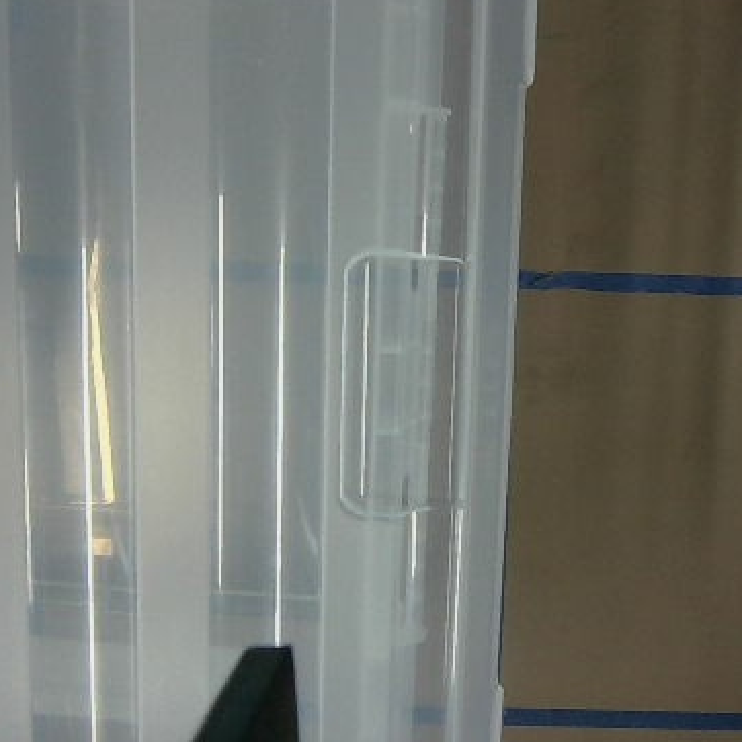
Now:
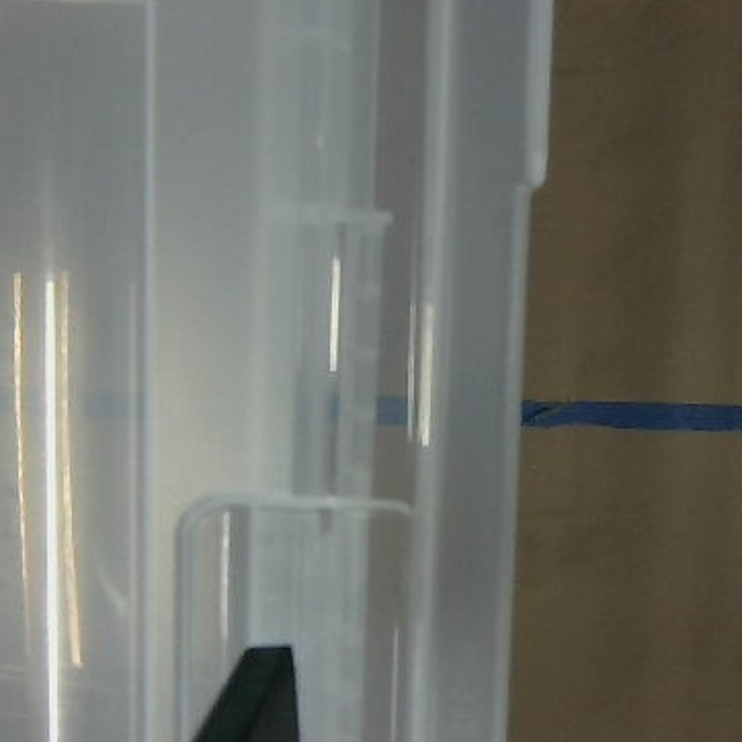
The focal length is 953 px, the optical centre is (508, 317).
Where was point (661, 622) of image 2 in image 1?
[625, 431]
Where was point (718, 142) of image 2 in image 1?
[665, 86]
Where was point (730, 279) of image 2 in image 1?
[674, 184]
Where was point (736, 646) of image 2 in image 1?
[679, 449]
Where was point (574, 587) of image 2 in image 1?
[564, 405]
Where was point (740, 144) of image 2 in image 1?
[681, 87]
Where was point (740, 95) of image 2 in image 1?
[681, 52]
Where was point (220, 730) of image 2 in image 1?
on the gripper
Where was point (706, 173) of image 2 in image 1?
[657, 108]
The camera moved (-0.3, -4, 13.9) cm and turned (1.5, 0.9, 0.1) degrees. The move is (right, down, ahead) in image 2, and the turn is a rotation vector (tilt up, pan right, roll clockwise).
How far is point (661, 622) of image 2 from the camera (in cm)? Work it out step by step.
In image 1: (625, 431)
Lens distortion: small
Corrected for the turn = (625, 431) rotated by (-1.5, -0.9, -0.1) degrees = (610, 456)
Parallax in y = 456 − 622 = -166 px
Pixels from centre = 456 − 317 = 139 px
Depth = (focal length × move down − pixels from centre × move ahead) ÷ parallax = (953 × (-4) − 139 × 13.9) ÷ (-166) = (-3812 − 1932.1) ÷ (-166) = -5744.1 ÷ (-166) = 34.6 cm
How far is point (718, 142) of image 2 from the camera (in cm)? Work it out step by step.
In image 1: (665, 86)
Lens distortion: small
Corrected for the turn = (665, 86) rotated by (-1.5, -0.9, -0.1) degrees = (648, 113)
Parallax in x = 648 − 718 = -70 px
Pixels from centre = 648 − 508 = 140 px
Depth = (focal length × move right − pixels from centre × move ahead) ÷ parallax = (953 × (-0.3) − 140 × 13.9) ÷ (-70) = (-285.9 − 1946) ÷ (-70) = -2231.9 ÷ (-70) = 31.9 cm
